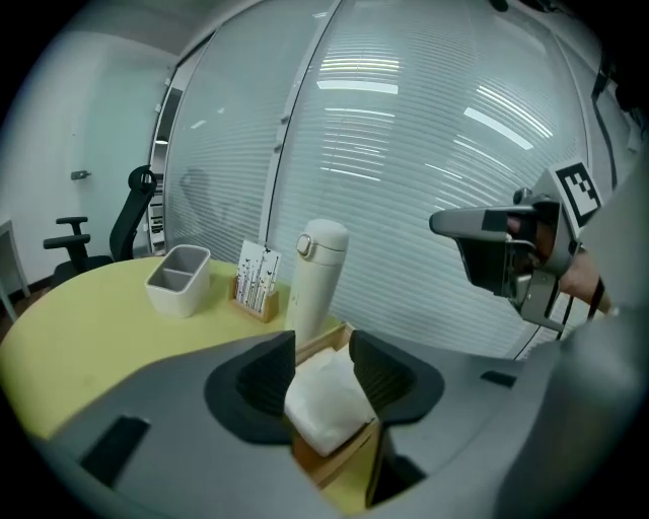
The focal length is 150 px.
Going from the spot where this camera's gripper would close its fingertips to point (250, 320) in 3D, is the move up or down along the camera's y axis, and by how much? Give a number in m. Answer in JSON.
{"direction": "down", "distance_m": 0.062}

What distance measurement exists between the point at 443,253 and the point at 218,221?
80.2 cm

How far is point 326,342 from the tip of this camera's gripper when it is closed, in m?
0.091

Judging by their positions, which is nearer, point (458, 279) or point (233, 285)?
point (233, 285)

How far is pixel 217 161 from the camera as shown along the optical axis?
482 mm

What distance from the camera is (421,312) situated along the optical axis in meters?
0.391

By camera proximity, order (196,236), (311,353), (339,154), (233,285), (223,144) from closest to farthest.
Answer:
(311,353), (233,285), (339,154), (223,144), (196,236)

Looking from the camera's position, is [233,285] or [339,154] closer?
[233,285]

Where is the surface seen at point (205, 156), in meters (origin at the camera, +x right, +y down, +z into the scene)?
(-0.537, -0.457, 0.500)

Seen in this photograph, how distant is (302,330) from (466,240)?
23.4 centimetres

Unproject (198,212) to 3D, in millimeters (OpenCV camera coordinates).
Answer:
(-618, -226, 598)

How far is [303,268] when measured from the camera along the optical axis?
183 millimetres

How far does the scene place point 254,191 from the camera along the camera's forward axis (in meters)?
0.457

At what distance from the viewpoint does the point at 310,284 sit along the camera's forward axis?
0.185 m

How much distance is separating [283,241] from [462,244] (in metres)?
0.469

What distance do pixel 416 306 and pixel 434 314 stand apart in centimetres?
6.5

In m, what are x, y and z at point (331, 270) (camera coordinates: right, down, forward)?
(0.006, 0.014, 0.181)

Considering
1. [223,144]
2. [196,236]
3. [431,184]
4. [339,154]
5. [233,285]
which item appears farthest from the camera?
[196,236]

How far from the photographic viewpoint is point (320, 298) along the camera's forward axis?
0.192 metres

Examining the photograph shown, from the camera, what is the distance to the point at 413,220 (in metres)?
0.356

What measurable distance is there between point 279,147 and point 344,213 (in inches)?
10.97

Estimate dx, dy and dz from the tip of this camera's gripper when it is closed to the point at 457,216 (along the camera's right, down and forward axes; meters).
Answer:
(0.116, -0.093, 0.005)

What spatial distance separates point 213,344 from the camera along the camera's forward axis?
0.188 metres

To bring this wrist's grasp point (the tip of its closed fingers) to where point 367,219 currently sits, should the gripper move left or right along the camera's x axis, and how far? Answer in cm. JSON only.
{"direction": "right", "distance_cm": 10.4}

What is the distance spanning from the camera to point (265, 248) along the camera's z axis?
262 millimetres

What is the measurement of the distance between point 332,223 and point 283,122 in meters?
0.425

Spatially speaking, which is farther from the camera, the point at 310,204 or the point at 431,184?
the point at 310,204
